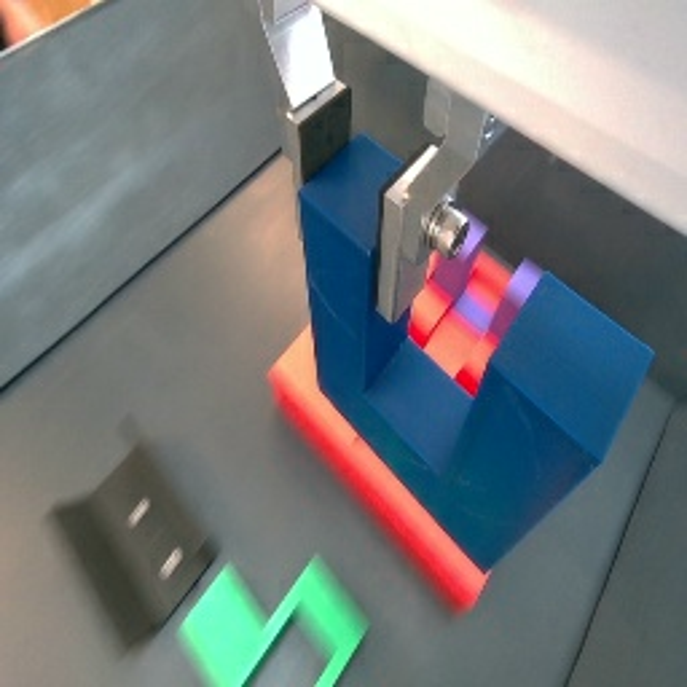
The Euclidean distance from the surface at (92, 336) to the surface at (87, 385) measures 47mm.
The depth of the surface at (87, 385) is 446mm.
Out of the surface at (433, 664) and the surface at (312, 454), closest to the camera is the surface at (433, 664).
In camera coordinates, the surface at (92, 336) has a depth of 471mm.
The distance from the camera to the surface at (382, 363) is 169mm.
The surface at (106, 589) lies at roughly 340mm from the camera.
